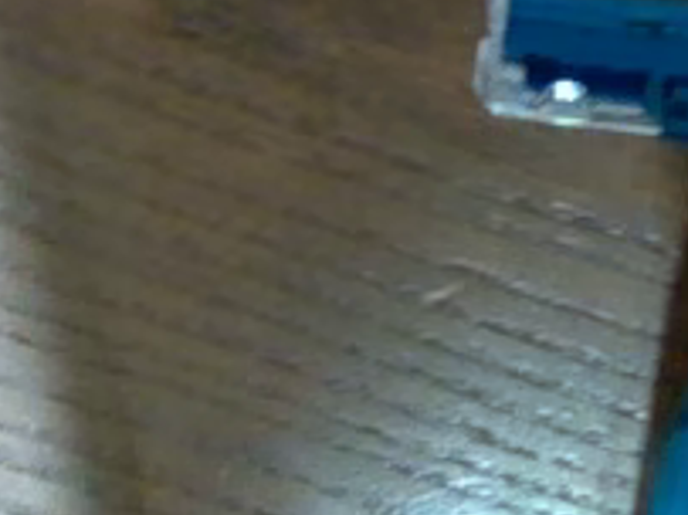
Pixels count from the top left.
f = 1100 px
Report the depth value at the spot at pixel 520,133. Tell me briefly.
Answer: The spot at pixel 520,133 has a depth from the camera of 0.086 metres.
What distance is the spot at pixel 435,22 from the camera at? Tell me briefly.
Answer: The camera is separated from the spot at pixel 435,22 by 0.084 metres.
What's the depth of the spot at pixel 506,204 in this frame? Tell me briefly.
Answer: The distance between the lens and the spot at pixel 506,204 is 0.088 metres.
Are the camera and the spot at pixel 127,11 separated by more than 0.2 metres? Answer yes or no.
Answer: No.
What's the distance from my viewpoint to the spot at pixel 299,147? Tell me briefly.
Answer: The camera is separated from the spot at pixel 299,147 by 0.090 metres.
